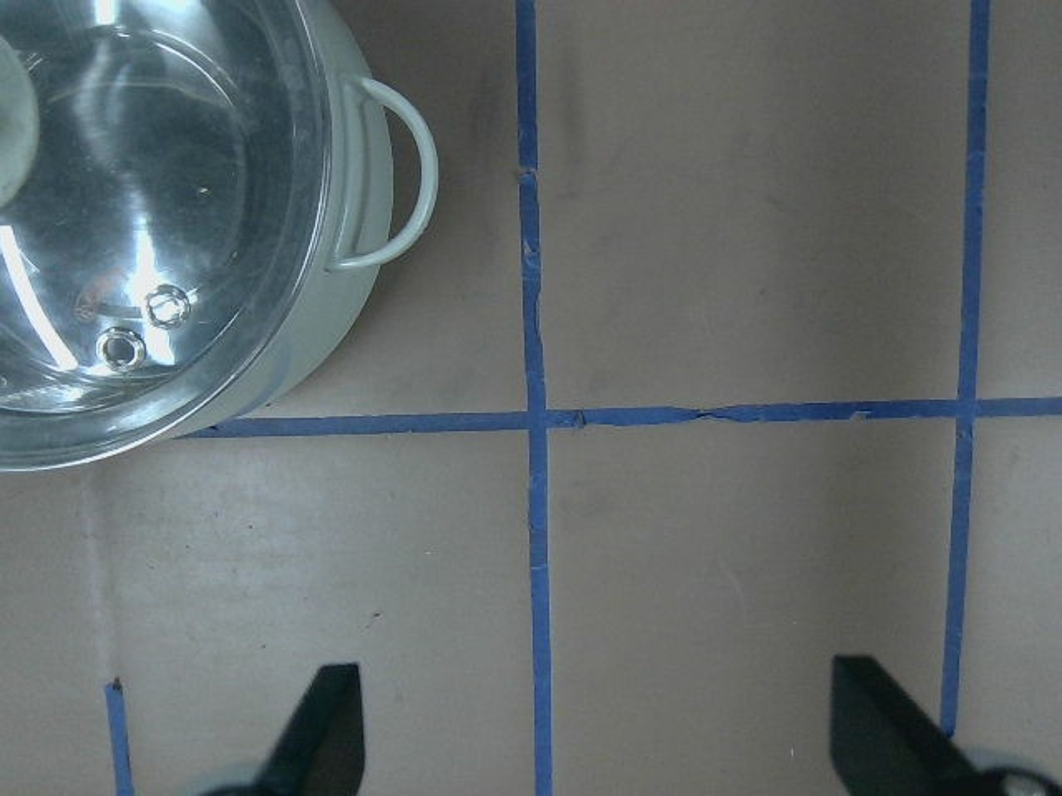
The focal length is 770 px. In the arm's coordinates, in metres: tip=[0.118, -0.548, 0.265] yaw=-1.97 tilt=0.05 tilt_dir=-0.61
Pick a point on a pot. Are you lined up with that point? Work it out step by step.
Pot: at (341, 317)
Going straight down, the gripper lands at: (553, 471)
Error right in the picture ≈ -0.091 m
Error up in the picture ≈ 0.083 m
Picture right, in the arm's axes = (cos(yaw), sin(yaw)) = (cos(-1.97), sin(-1.97)) = (-0.389, -0.921)
Picture up, in the arm's axes = (-sin(yaw), cos(yaw)) = (0.921, -0.389)
Move = error right × picture right + error up × picture up = -0.091 × (-0.389, -0.921) + 0.083 × (0.921, -0.389) = (0.112, 0.052) m
Target = tip + move = (0.118, -0.548) + (0.112, 0.052) = (0.230, -0.496) m
Distance to move = √(0.112² + 0.052²) = 0.123 m
Lined up (within 0.02 m)? 0.123 ≥ 0.02, so no
